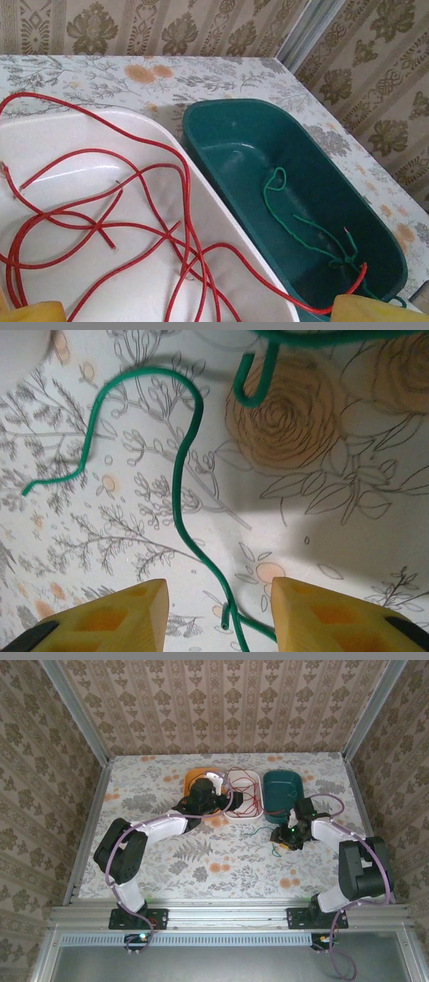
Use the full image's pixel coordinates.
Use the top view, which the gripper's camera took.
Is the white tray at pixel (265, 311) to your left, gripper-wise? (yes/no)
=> no
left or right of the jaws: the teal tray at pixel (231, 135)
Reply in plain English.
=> Aligning the TCP with the teal tray at pixel (231, 135) requires a shift to the right.
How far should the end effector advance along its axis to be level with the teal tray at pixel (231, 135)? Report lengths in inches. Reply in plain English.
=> For the fingertips to be even with the teal tray at pixel (231, 135), the arm must advance 12.5 in.
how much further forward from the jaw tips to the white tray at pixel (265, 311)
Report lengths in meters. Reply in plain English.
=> Measured along the approach axis, the fingertips are short of the white tray at pixel (265, 311) by 0.106 m.
